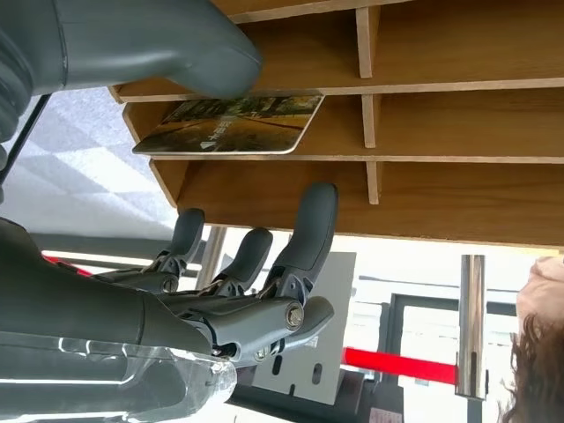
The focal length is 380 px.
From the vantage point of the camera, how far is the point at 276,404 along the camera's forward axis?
88.6 cm

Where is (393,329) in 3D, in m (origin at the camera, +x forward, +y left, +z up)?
(3.500, -1.013, -1.075)

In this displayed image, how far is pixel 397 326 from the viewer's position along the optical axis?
3.50 meters

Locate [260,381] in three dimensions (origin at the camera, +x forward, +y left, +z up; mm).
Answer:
(937, 55, -423)

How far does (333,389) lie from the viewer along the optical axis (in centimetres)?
90.2

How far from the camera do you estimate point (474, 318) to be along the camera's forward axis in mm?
984

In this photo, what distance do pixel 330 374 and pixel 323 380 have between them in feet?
0.07

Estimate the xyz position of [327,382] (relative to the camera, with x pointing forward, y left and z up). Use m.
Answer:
(0.913, -0.108, -0.411)

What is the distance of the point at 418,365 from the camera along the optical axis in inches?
39.55

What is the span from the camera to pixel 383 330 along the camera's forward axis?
350.9 centimetres

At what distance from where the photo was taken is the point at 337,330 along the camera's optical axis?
98.1 cm

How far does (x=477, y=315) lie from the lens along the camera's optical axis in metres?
0.99

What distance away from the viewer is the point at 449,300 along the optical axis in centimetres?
348.1
